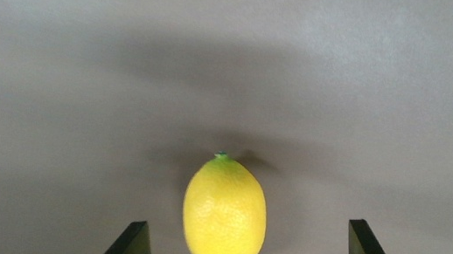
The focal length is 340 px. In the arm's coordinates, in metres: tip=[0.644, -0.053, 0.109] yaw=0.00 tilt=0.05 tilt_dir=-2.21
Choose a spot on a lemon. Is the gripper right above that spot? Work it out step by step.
Lemon: at (224, 215)
Spot straight below the gripper: (261, 157)
Offset right in the image ≈ -0.019 m
Offset up in the image ≈ -0.015 m
Image right, in the arm's axes = (cos(yaw), sin(yaw)) = (cos(0.00), sin(0.00)) = (1.000, 0.000)
Image up, in the arm's axes = (-sin(yaw), cos(yaw)) = (0.000, 1.000)
Move = offset right × image right + offset up × image up = -0.019 × (1.000, 0.000) + (-0.015) × (0.000, 1.000) = (-0.019, -0.015) m
Target = tip + move = (0.644, -0.053) + (-0.019, -0.015) = (0.625, -0.068) m
Length of the move = √((-0.019)² + (-0.015)²) = 0.024 m
Lined up (within 0.02 m)? 0.024 ≥ 0.02, so no
